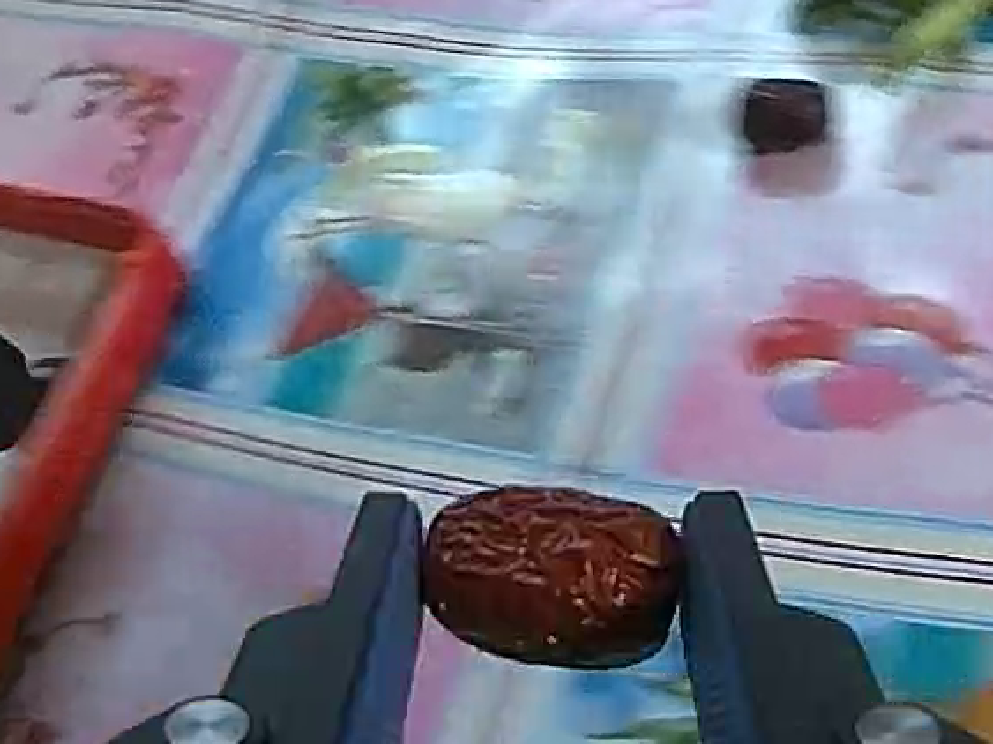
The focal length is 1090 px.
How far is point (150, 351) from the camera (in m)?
0.25
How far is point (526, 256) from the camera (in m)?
0.26
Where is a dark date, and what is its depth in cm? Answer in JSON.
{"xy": [551, 577], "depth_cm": 10.6}
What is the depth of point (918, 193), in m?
0.24
